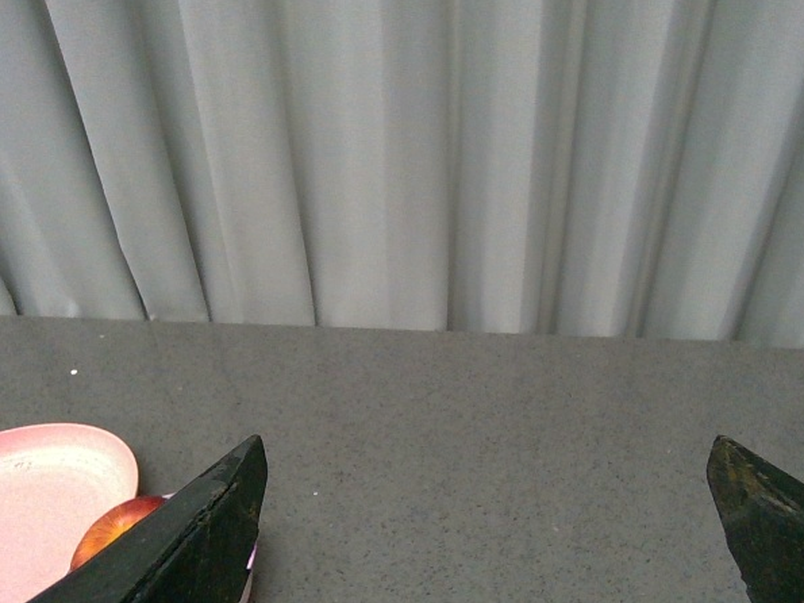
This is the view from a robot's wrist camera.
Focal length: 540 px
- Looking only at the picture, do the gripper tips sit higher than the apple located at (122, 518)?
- Yes.
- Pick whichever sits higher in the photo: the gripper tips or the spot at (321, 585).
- The gripper tips are higher in the photo.
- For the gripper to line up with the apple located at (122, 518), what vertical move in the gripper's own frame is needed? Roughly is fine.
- The apple located at (122, 518) is 0.19 m down.
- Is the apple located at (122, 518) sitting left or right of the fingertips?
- The answer is left.
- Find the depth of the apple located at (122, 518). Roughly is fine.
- 0.32 m or so.
